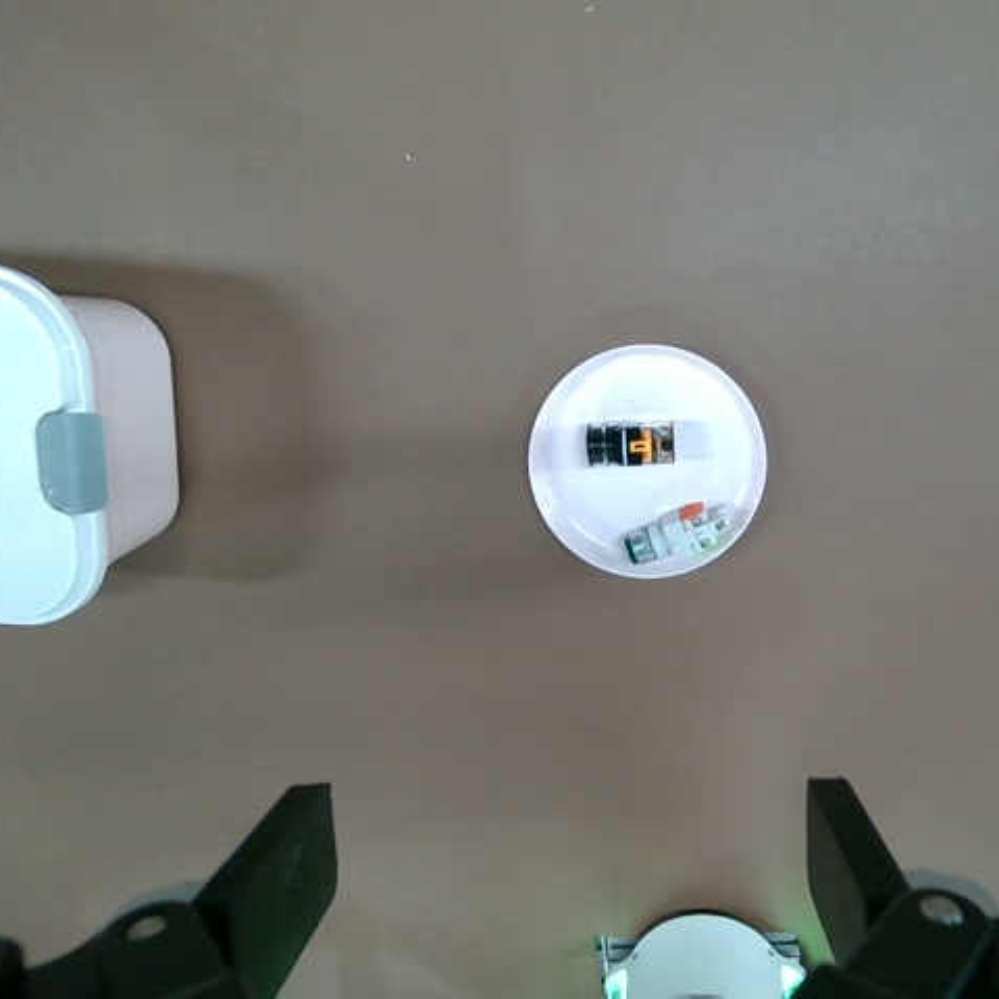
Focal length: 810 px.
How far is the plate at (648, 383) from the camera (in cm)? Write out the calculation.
Physical span ~ 18.6 cm
Edges: (529, 462), (766, 462)
Span in the image = 766 - 529 = 237 px
Distance = focal length * physical span / span in the image = 810 * 18.6 / 237 = 63.6 cm
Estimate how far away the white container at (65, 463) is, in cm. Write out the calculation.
Physical span ~ 21.0 cm
Edges: (65, 298), (65, 615)
Span in the image = 615 - 298 = 317 px
Distance = focal length * physical span / span in the image = 810 * 21.0 / 317 = 53.7 cm
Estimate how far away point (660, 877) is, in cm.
73.5
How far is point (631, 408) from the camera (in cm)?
63.1
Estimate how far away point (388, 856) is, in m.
0.75
